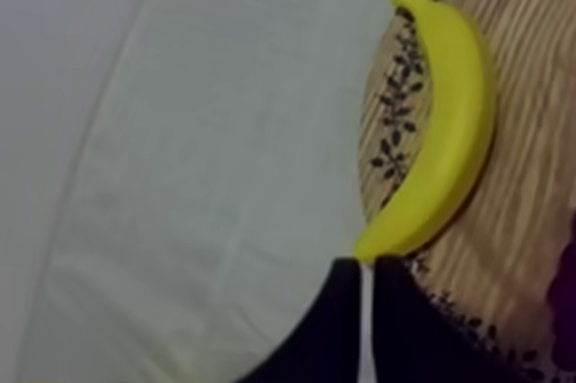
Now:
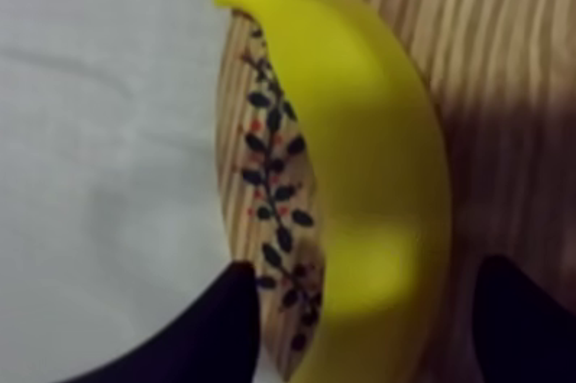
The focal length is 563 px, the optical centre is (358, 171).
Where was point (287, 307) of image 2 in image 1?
[386, 179]
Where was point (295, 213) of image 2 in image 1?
[406, 123]
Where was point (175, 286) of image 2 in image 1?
[306, 174]
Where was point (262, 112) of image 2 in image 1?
[400, 66]
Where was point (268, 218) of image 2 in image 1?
[389, 125]
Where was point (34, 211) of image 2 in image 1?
[202, 122]
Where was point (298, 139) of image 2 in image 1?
[419, 83]
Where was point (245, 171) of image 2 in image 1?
[382, 97]
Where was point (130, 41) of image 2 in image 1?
[317, 23]
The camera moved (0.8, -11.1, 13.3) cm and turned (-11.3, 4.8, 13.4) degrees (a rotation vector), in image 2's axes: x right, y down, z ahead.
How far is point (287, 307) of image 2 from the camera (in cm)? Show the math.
In image 1: (386, 179)
Lens distortion: small
Without the rotation = (386, 179) rotated by (11.3, -4.8, -13.4) degrees = (327, 66)
Parallax in y = 66 - 307 = -241 px
Pixels from centre = 66 - 171 = -105 px
Depth = (focal length * move down - pixels from centre * move ahead) / parallax = (563 * (-11.1) - (-105) * 13.3) / (-241) = (-6249.3 - (-1396.5)) / (-241) = -4852.8 / (-241) = 20.1 cm
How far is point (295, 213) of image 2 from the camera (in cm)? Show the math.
In image 1: (406, 123)
Lens distortion: small
Without the rotation = (406, 123) rotated by (11.3, -4.8, -13.4) degrees = (334, 4)
Parallax in y = 4 - 213 = -209 px
Pixels from centre = 4 - 171 = -167 px
Depth = (focal length * move down - pixels from centre * move ahead) / parallax = (563 * (-11.1) - (-167) * 13.3) / (-209) = (-6249.3 - (-2221.1)) / (-209) = -4028.2 / (-209) = 19.3 cm
